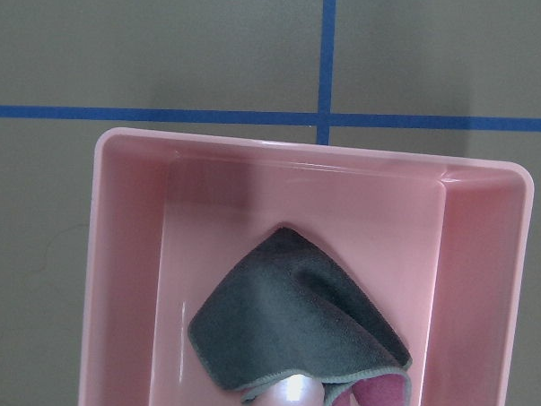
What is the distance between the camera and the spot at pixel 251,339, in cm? 32
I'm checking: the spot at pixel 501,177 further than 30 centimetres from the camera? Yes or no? no
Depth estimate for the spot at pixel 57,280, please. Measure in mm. 356
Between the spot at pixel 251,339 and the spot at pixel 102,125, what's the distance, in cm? 21
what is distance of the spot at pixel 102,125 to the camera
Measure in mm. 344
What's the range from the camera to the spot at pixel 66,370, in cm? 36
